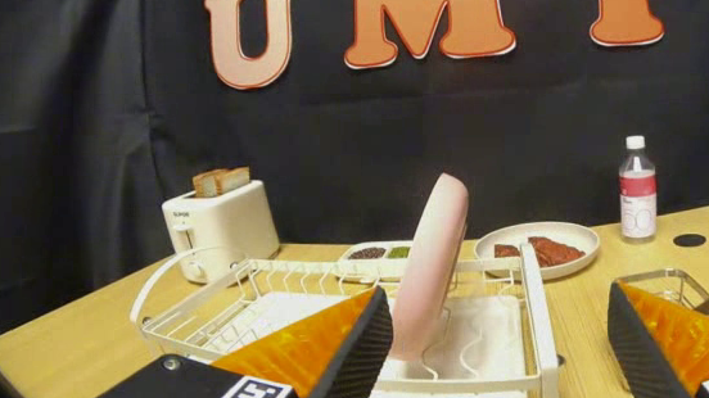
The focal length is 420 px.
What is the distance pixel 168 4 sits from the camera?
0.987 m

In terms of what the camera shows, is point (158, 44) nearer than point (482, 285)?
No

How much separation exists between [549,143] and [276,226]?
2.161ft

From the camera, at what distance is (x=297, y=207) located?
979 mm

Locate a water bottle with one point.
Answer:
(638,190)

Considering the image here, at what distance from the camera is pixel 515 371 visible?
1.126 feet

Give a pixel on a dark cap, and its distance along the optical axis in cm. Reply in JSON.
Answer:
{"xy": [689, 240], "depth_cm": 51.4}

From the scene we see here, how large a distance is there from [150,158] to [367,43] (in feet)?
2.263

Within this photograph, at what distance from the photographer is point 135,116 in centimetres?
102.4

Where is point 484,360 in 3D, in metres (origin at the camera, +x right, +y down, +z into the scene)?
(0.111, 0.186, 0.374)

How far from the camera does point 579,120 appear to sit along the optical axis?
68.8 cm

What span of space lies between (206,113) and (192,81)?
0.103 metres

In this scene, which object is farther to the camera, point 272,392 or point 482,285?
point 482,285

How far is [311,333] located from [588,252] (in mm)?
569

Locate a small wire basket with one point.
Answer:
(658, 281)

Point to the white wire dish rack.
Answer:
[541,342]

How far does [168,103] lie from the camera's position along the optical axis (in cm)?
102.8

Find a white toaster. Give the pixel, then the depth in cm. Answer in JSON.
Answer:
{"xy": [221, 226], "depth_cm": 65.5}

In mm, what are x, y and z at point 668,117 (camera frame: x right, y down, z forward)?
(585, -160, 617)

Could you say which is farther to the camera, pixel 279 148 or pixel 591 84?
pixel 279 148

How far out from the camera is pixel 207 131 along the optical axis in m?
1.023

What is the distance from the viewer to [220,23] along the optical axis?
932 millimetres

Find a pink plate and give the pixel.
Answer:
(430, 262)
